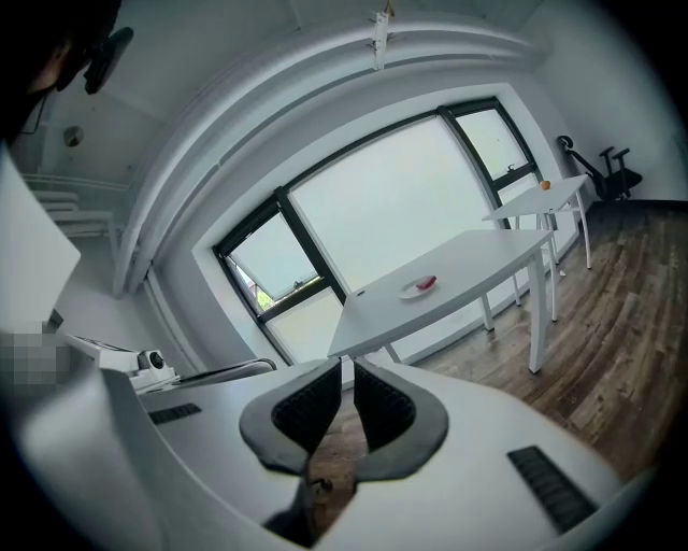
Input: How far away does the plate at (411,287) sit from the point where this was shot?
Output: 24.7in.
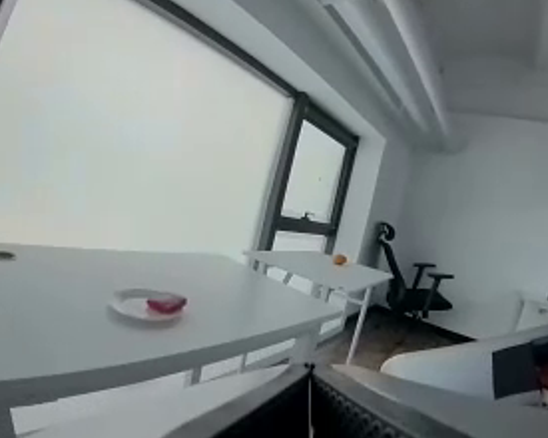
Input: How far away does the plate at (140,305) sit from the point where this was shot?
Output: 23.1in.
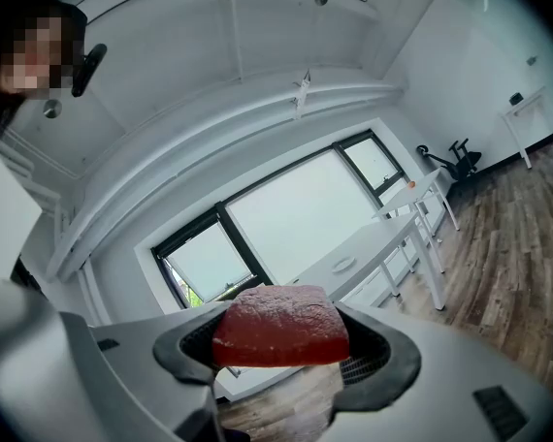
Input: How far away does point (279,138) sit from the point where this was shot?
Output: 56.6in.
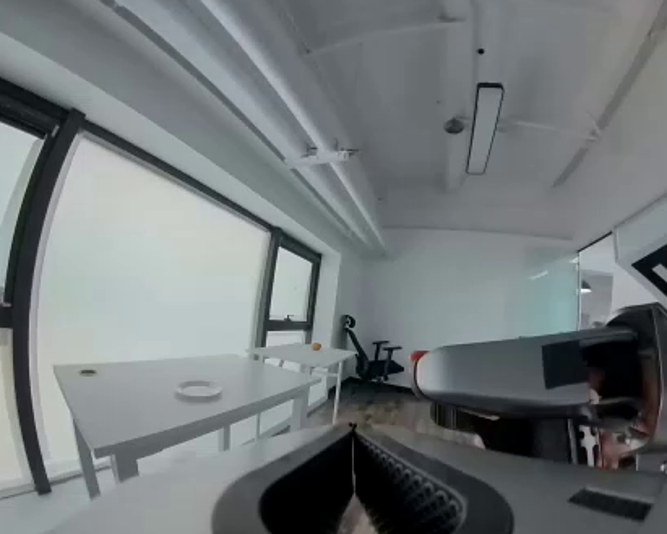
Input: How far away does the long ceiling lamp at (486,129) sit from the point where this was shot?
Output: 75.0in.
